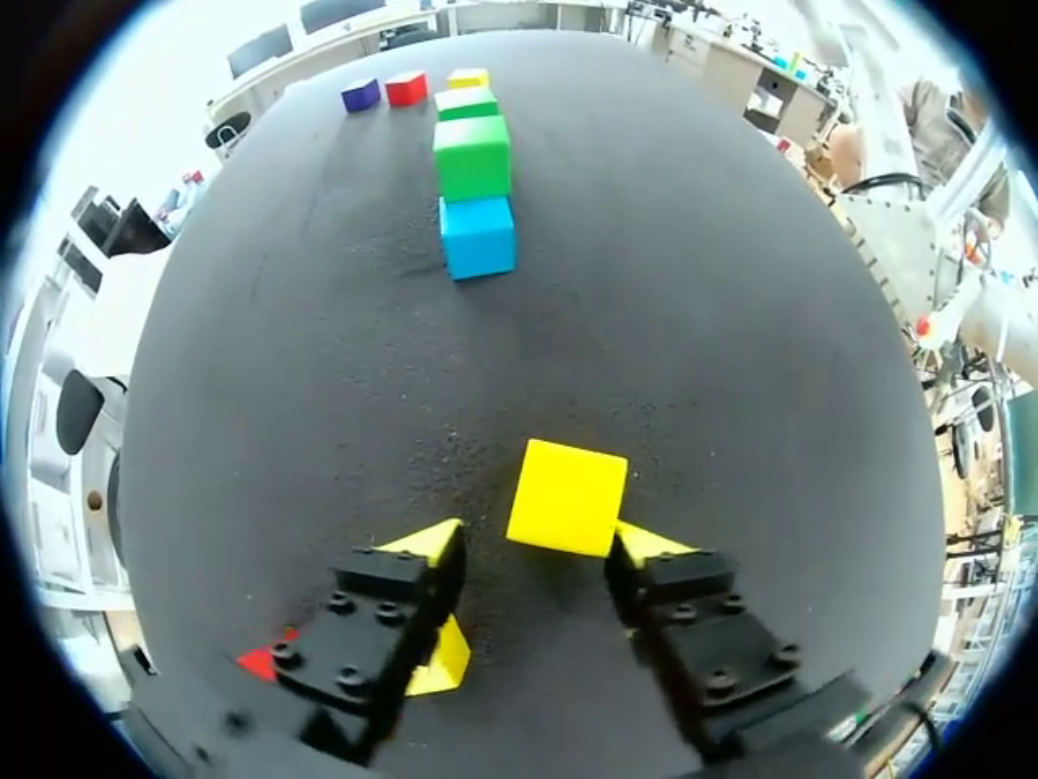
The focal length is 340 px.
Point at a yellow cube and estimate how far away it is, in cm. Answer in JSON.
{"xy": [571, 487], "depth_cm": 9.7}
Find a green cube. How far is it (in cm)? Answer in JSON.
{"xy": [471, 146], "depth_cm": 10.7}
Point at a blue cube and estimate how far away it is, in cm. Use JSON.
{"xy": [477, 228], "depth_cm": 12.7}
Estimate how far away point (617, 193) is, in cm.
18.1
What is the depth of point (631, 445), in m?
0.132
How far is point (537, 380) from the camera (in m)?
0.140
